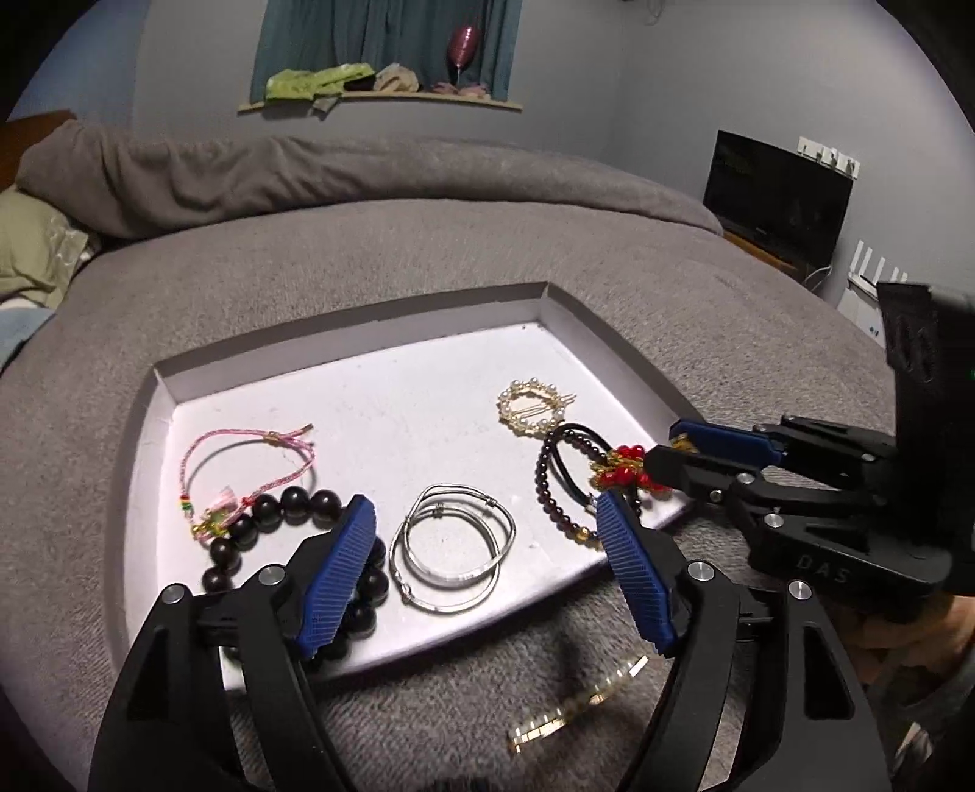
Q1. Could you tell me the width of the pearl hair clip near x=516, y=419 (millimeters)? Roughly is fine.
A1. 39 mm

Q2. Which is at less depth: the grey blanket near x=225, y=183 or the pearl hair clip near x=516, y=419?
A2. the pearl hair clip

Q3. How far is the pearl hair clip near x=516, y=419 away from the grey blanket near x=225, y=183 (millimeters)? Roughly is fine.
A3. 709 mm

